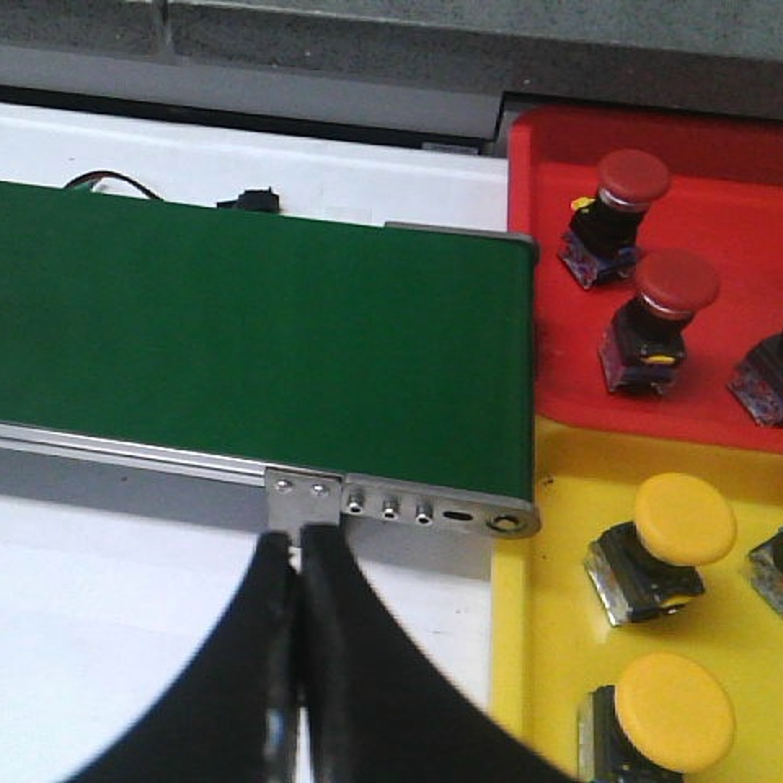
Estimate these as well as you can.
Operator: Lateral shift needed to align the end effector with the yellow tray at <544, 654>? Round it.
Robot: 10 cm to the right
Operator: Tell me the up/down offset of the yellow tray at <544, 654> relative to the end effector's line of sight in the wrist image. Round it.
Robot: 17 cm down
Operator: Project the fingertip-to-yellow tray at <544, 654> vector onto the approach axis: how long is it? Round it.
Robot: 19 cm
